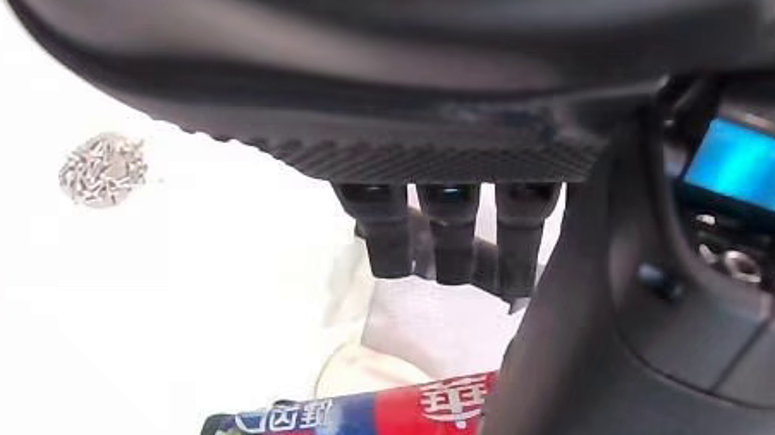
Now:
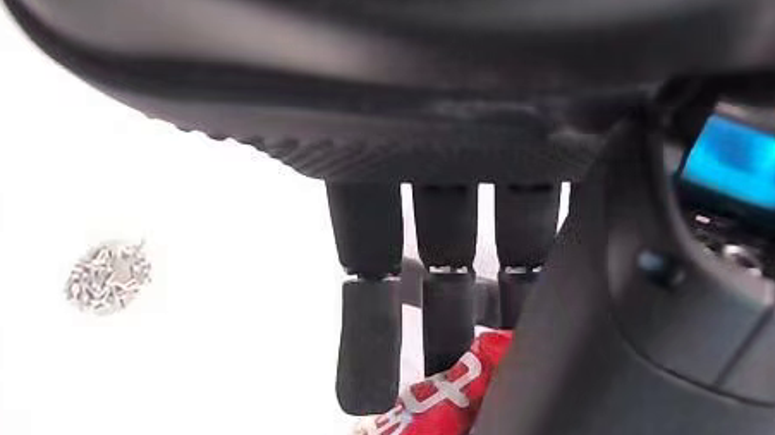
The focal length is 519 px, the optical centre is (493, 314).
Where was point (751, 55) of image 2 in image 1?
on the gripper
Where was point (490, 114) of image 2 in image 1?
on the gripper
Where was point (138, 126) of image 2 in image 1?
on the gripper
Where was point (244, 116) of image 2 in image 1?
on the gripper
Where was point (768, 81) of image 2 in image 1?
on the gripper
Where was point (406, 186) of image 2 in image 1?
on the gripper
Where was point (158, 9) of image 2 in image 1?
on the gripper
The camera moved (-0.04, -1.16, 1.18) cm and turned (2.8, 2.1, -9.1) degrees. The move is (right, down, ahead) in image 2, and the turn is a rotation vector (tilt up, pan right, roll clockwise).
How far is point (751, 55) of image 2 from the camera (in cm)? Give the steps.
Match in image 1: it moves with the camera, so can't triangulate
Depth by eye ≈ 5.3 cm
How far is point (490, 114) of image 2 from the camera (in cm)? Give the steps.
Match in image 1: it moves with the camera, so can't triangulate
Depth by eye ≈ 5.6 cm
